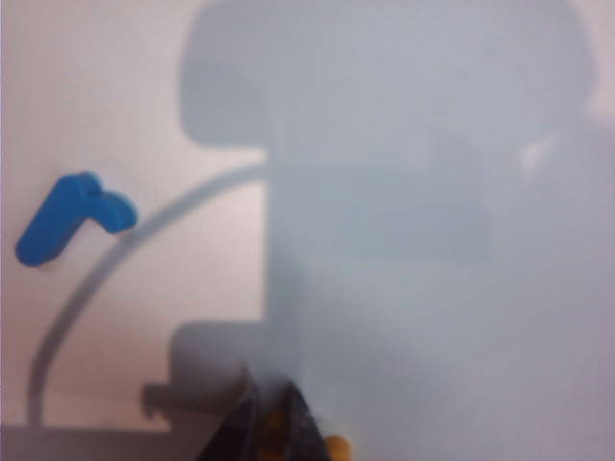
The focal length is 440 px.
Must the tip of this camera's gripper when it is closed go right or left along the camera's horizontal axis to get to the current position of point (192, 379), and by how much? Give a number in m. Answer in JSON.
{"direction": "left", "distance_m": 0.017}

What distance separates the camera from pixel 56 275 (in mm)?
92

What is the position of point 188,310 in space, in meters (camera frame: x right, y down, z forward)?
(-0.026, 0.017, 0.093)

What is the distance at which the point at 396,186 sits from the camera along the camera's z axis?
85mm

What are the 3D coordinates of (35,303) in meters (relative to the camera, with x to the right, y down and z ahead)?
(-0.060, 0.016, 0.094)

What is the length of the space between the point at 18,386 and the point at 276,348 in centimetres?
6.0

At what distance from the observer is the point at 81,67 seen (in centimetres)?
8.3

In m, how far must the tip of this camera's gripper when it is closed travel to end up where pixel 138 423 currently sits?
0.03

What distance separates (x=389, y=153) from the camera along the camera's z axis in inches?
3.30

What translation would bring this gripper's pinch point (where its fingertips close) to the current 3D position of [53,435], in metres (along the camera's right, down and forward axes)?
(-0.051, 0.010, 0.005)

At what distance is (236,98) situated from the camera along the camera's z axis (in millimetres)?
83

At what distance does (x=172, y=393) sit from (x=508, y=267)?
76mm

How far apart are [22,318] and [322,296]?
0.214 ft

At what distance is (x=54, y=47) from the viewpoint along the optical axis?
83mm

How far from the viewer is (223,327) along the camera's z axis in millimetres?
93

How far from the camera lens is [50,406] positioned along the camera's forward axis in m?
0.10

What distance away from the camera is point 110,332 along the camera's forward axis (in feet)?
0.31

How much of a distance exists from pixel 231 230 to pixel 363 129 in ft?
0.11

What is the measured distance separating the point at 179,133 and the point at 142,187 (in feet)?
0.04

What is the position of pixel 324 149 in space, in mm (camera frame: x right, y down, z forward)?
(2, -15, 84)
